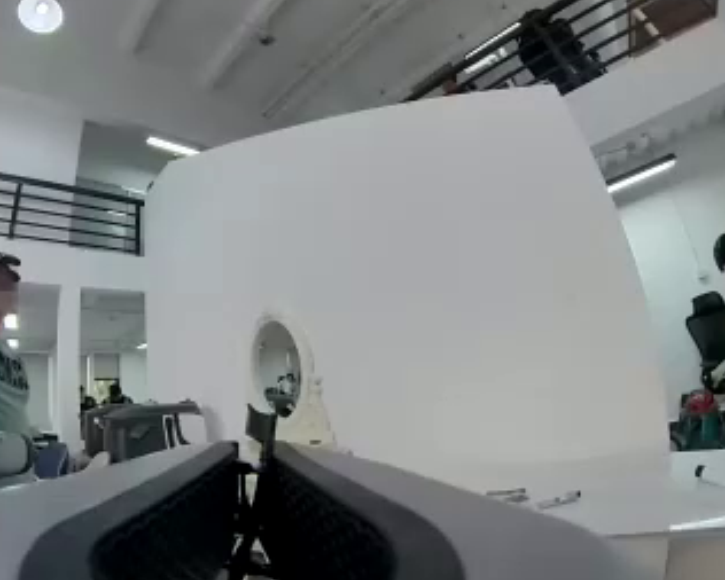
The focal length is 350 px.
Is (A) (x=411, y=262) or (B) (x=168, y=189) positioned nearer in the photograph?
(A) (x=411, y=262)

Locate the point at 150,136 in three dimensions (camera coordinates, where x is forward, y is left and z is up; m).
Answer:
(4.208, 3.047, 2.359)

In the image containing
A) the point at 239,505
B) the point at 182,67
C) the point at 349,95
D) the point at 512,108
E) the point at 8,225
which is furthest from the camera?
the point at 349,95

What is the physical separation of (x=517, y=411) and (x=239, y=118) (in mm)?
6117

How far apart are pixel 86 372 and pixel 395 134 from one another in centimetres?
606.2

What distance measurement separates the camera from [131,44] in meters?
3.714

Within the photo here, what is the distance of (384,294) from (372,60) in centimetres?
546.0

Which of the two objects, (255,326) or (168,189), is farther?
(168,189)

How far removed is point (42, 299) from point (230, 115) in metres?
4.326

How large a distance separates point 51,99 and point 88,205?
1.783 metres

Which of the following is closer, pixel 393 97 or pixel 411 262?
pixel 411 262

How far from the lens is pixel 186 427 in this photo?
2032 millimetres

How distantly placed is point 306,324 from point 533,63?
289.8cm

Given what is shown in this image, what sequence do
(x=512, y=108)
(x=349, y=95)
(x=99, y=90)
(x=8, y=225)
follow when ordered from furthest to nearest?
(x=349, y=95), (x=99, y=90), (x=8, y=225), (x=512, y=108)

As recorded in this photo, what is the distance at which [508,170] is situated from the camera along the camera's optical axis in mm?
1302

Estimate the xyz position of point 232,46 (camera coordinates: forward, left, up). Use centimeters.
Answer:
(435.3, 176.8, 376.8)

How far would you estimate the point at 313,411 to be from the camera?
1.724m

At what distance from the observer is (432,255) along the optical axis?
1.472 metres

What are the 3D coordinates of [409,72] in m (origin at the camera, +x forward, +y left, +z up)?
(5.747, -1.012, 3.848)

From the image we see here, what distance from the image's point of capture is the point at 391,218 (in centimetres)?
159.7

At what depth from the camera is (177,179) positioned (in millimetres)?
3081

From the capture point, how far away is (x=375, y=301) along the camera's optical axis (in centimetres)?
161.8

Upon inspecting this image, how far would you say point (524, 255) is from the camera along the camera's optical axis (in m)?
1.258
